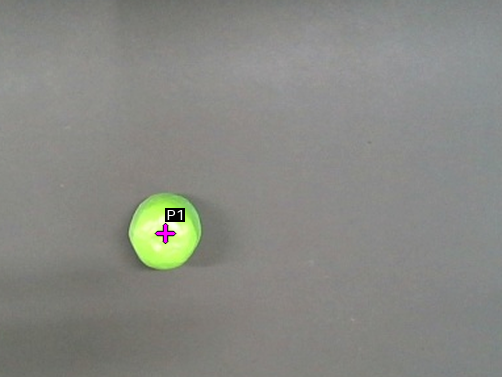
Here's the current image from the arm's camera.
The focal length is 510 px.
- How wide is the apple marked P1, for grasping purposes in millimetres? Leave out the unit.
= 75
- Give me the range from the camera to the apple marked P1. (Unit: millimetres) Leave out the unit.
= 505
